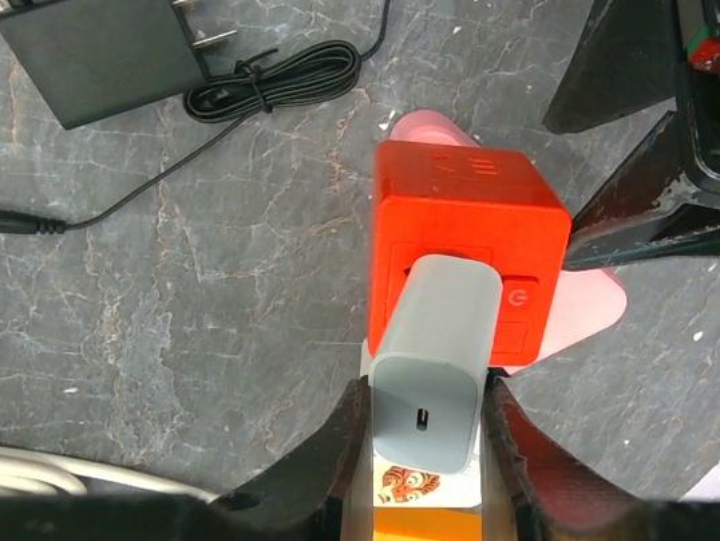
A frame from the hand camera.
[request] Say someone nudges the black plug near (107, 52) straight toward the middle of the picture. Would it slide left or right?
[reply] right
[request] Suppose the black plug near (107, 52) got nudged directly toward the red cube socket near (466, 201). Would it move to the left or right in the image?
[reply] right
